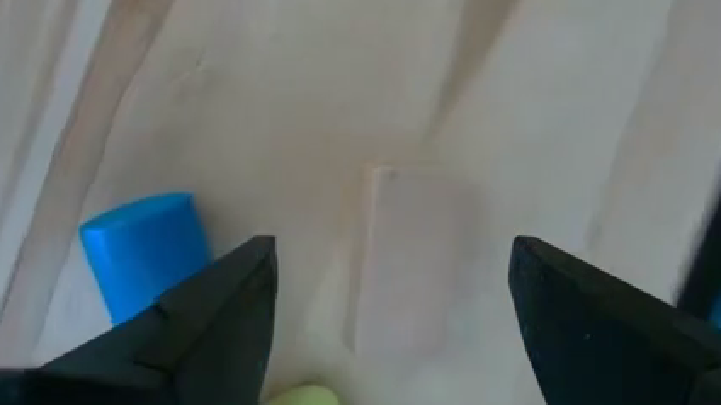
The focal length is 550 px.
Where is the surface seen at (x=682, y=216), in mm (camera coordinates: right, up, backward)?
(129, -6, -221)

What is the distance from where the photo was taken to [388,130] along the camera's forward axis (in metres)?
0.184

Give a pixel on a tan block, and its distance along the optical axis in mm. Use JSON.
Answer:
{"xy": [400, 266], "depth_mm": 196}

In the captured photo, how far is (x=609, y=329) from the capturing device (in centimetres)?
7.7

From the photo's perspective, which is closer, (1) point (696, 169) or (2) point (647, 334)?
(2) point (647, 334)

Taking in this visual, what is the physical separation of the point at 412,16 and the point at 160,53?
0.263 feet

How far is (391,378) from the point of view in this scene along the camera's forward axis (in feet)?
0.671

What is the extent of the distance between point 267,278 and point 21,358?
123 mm

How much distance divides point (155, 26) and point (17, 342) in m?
0.106

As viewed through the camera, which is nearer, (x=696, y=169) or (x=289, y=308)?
(x=289, y=308)

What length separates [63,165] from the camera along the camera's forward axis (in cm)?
16.2

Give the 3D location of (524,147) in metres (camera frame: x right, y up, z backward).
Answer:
(0.059, 0.020, -0.198)

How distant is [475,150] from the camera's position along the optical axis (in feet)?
0.633

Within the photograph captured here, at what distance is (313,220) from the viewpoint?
0.184 m

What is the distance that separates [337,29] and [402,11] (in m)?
0.022

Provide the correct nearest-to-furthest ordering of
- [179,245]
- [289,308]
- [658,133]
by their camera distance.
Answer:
[179,245], [289,308], [658,133]

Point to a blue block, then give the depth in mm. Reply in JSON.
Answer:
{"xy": [143, 252], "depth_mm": 147}

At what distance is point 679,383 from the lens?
65mm

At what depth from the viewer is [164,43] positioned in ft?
0.528
